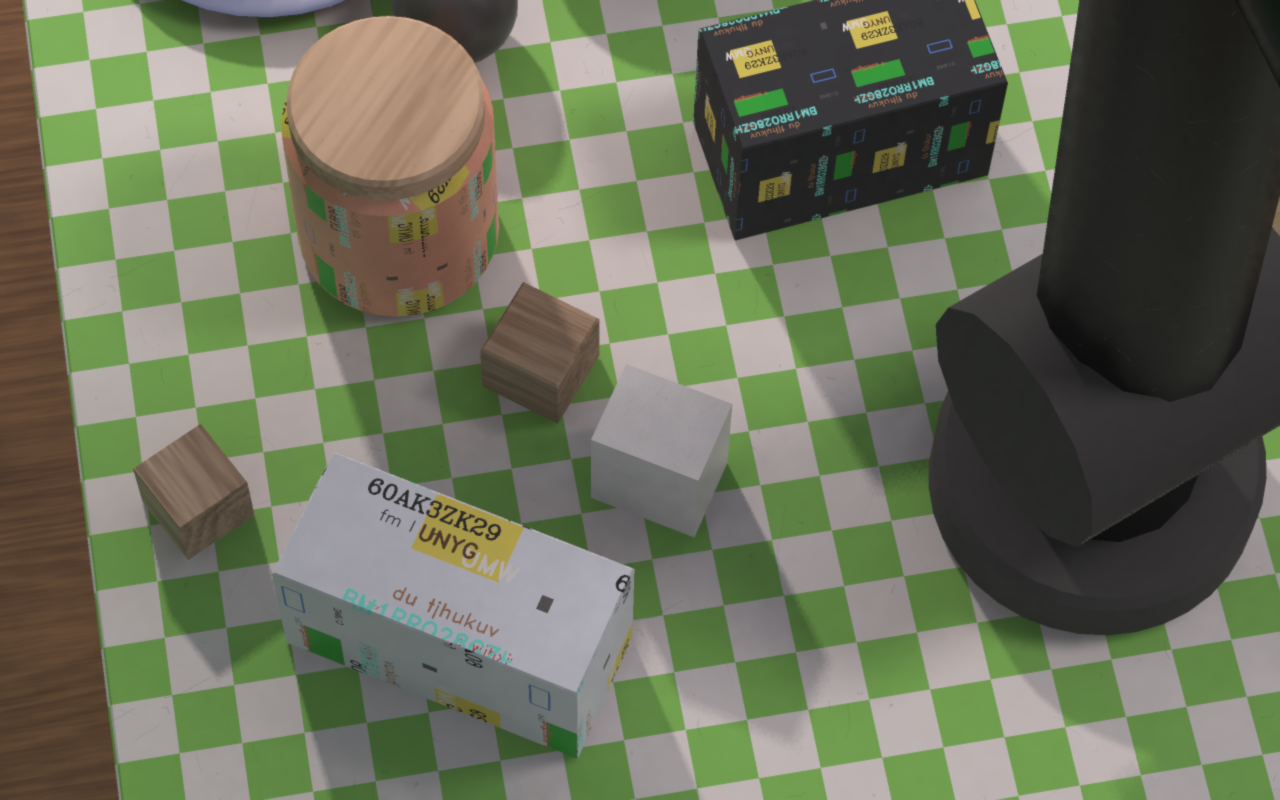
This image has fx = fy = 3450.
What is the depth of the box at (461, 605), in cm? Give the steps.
Real size ≈ 14.6 cm
Endpoints: (290, 537), (617, 668)
Size in pixels = √((617 − 290)² + (668 − 537)²) = 352 px
Depth = focal length × real size / size in pixels = 3450 × 14.6 / 352 = 143.1 cm
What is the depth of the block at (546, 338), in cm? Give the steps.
Real size ≈ 5.0 cm
Endpoints: (515, 402), (565, 302)
Size in pixels = √((565 − 515)² + (402 − 302)²) = 112 px
Depth = focal length × real size / size in pixels = 3450 × 5.0 / 112 = 154.0 cm
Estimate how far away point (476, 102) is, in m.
1.422
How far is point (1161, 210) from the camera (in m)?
1.197
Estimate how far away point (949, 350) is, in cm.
137.3
